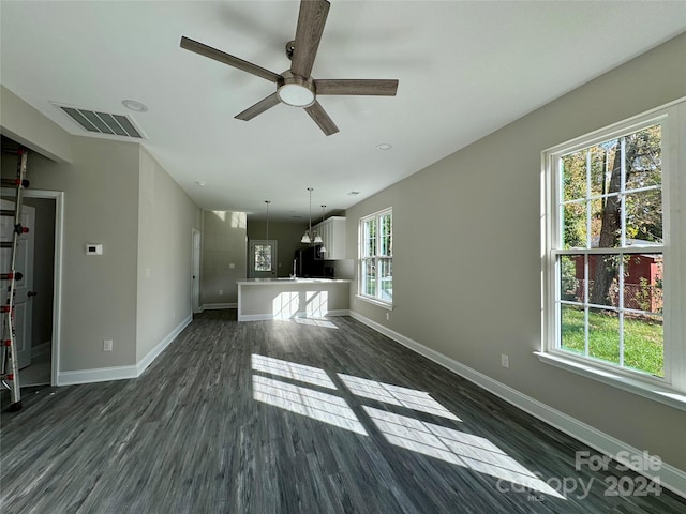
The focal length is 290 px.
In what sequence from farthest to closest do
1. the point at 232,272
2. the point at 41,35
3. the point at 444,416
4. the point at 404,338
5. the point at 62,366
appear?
the point at 232,272, the point at 404,338, the point at 62,366, the point at 444,416, the point at 41,35

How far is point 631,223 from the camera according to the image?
77.5 inches

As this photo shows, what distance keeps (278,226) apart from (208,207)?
3.24m

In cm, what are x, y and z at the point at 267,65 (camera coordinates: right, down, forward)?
(-53, -133, 199)

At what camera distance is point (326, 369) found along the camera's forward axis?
11.6 ft

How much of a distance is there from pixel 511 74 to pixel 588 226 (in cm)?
129

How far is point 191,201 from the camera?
20.3 feet

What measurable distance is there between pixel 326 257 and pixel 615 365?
604 centimetres

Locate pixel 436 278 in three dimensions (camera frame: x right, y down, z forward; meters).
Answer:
(1.27, 0.30, 3.85)

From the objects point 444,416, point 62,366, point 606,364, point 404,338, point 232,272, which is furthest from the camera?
point 232,272

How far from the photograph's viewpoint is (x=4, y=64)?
195 centimetres

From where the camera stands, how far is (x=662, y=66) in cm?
177

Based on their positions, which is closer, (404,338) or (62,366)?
(62,366)

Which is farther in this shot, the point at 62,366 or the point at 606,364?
the point at 62,366

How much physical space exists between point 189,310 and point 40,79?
487 centimetres

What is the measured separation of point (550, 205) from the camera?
2457mm

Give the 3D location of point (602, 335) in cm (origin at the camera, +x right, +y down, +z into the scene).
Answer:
(194, 59, 212)

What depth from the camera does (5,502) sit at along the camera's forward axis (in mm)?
1574

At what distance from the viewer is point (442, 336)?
146 inches

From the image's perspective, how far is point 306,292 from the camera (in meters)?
6.84

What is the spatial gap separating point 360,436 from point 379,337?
9.41 feet

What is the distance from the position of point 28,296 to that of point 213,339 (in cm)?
233

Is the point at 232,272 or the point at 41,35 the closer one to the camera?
the point at 41,35
